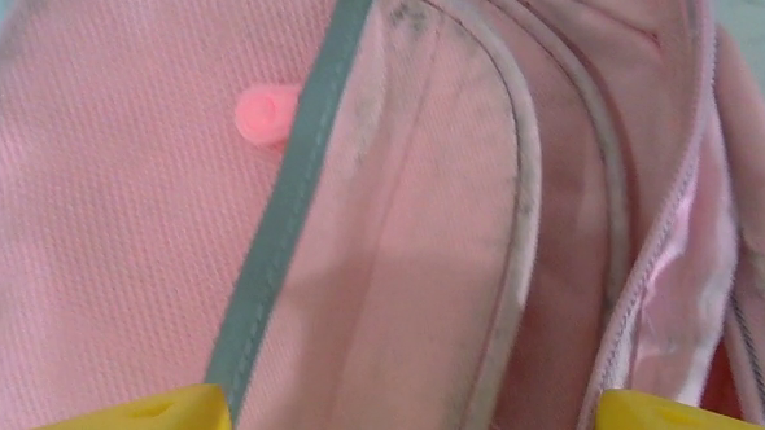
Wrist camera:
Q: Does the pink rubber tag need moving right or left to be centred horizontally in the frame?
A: Right.
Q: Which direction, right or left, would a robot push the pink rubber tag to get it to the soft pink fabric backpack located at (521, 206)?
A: Right.
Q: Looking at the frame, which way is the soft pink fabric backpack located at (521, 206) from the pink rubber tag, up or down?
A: Down.
